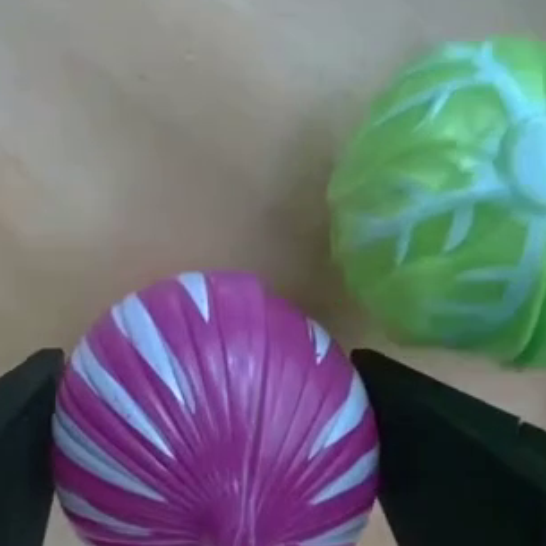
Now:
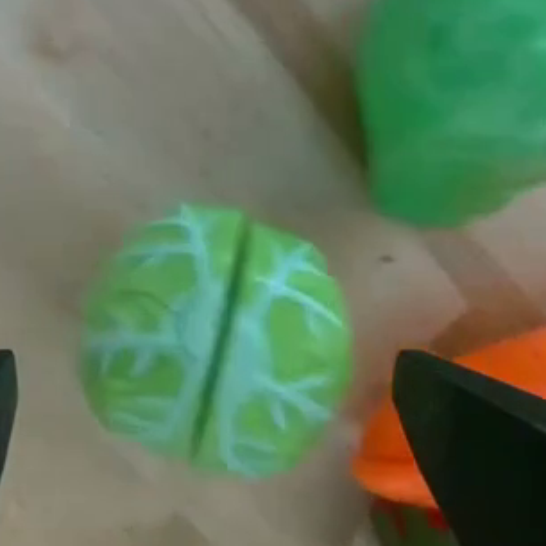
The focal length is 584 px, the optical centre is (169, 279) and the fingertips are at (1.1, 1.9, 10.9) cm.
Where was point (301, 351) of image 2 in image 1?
out of view
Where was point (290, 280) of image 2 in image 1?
out of view
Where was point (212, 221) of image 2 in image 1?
[493, 45]
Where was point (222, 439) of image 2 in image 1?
out of view
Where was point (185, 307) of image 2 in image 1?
[503, 144]
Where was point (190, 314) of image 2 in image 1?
[513, 150]
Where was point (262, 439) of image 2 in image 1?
out of view
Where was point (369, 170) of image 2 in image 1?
out of view
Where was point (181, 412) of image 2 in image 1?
[526, 276]
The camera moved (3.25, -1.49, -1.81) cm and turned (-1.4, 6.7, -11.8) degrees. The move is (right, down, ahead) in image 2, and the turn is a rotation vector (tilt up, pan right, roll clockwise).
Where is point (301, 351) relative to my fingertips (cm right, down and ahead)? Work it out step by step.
Match in image 1: out of view, so can't triangulate
Estimated depth ≈ 9.8 cm
Right of the camera = (x - centre x) · depth / focal length = (301 - 169) · 9.8 / 584 = 2.2 cm
Down from the camera = (y - centre y) · depth / focal length = (351 - 279) · 9.8 / 584 = 1.2 cm
From the fingertips = (right, down, depth) - fingertips = (2.2, 1.2, 9.8) - (1.1, 1.9, 10.9) = (1.1, -0.7, -1.1) cm
Between the fingers? yes
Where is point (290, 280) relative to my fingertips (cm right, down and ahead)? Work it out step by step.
Match in image 1: out of view, so can't triangulate
Estimated depth ≈ 9.9 cm
Right of the camera = (x - centre x) · depth / focal length = (290 - 169) · 9.9 / 584 = 2.1 cm
Down from the camera = (y - centre y) · depth / focal length = (280 - 279) · 9.9 / 584 = 0.0 cm
From the fingertips = (right, down, depth) - fingertips = (2.1, 0.0, 9.9) - (1.1, 1.9, 10.9) = (1.0, -1.9, -1.0) cm
Between the fingers? no
